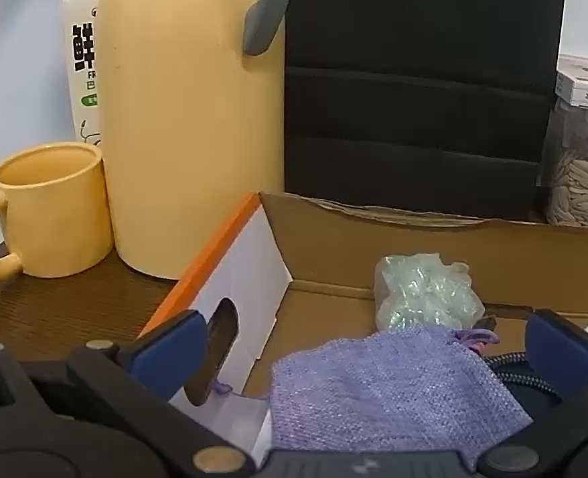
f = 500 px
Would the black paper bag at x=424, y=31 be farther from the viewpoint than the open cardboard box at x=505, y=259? yep
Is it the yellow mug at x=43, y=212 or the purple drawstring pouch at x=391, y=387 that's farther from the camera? the yellow mug
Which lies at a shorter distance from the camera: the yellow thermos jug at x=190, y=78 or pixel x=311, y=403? pixel x=311, y=403
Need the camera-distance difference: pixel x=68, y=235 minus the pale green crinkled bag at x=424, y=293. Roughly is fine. 87 millimetres
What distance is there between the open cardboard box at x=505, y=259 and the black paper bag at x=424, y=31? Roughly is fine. 207 millimetres
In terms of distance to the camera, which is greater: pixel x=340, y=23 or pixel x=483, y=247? pixel x=340, y=23
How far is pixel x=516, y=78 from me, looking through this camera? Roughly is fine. 375 millimetres
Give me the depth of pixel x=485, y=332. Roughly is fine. 242 millimetres
